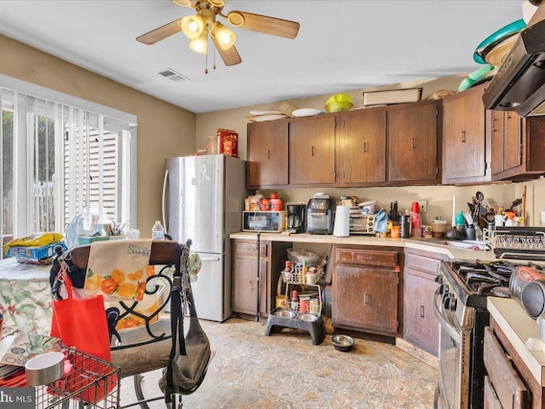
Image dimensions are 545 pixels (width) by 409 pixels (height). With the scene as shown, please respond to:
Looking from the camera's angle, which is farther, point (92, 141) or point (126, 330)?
point (92, 141)

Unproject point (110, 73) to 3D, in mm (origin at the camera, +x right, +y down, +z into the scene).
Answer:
(-1531, -1242, 2784)

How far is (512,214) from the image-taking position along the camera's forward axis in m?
2.21

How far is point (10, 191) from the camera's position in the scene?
2191mm

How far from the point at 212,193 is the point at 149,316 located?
1.69m

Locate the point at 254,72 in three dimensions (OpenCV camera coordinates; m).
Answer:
(-0.17, -1.24, 2.73)

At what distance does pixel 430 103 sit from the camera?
2.61 meters

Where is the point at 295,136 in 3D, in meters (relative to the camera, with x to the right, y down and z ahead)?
(0.25, -0.74, 3.16)

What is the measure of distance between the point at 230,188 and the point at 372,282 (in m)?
1.69

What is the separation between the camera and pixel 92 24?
6.61ft

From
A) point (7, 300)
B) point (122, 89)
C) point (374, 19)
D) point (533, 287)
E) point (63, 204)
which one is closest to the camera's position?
point (533, 287)

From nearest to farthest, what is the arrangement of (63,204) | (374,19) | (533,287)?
(533,287), (374,19), (63,204)

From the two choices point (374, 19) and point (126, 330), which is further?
point (374, 19)

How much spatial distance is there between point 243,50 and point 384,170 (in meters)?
1.66

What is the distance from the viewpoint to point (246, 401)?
184 centimetres

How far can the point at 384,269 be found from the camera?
2.53 meters

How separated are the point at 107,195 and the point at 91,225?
3.91 ft

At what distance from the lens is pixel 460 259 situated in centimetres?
171

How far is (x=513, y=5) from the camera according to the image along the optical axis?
1.77 meters

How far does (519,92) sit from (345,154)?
180cm

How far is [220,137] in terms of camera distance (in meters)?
3.34

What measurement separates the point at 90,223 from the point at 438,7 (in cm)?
263

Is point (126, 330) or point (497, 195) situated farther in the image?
point (497, 195)
